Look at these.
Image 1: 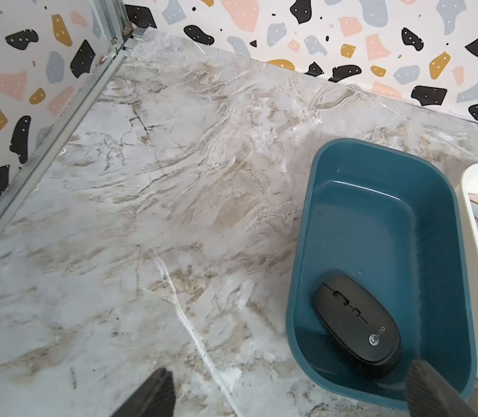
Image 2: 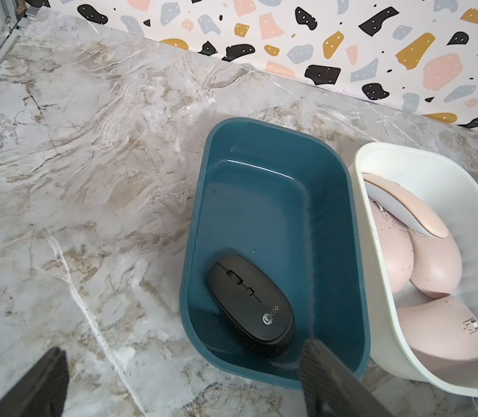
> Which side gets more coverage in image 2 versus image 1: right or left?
right
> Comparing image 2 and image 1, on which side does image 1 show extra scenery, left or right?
left
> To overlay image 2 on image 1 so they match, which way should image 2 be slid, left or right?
right
